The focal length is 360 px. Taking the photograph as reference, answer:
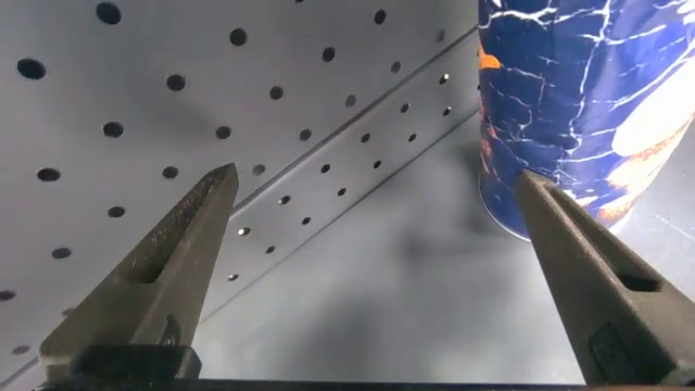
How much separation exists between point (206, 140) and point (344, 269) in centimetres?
9.8

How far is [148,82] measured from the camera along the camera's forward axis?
0.10m

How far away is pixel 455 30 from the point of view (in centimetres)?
15.4

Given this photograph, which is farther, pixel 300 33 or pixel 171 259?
pixel 300 33

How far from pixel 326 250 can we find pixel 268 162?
66 millimetres

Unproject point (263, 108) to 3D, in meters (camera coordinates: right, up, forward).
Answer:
(-0.031, 0.034, 0.131)

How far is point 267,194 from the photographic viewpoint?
161mm

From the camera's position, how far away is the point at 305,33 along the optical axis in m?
0.12

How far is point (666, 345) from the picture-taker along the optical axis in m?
0.06

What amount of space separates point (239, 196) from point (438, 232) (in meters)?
0.10

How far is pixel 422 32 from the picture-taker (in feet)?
0.48

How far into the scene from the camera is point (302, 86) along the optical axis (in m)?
0.13

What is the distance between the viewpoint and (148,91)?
107 millimetres

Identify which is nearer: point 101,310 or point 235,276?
point 101,310

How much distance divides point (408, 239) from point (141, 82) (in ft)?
0.45

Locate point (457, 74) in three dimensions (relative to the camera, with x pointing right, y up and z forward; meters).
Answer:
(0.055, 0.062, 0.174)

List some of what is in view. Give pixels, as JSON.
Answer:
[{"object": "blue can", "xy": [575, 98]}]

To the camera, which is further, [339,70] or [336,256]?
[336,256]
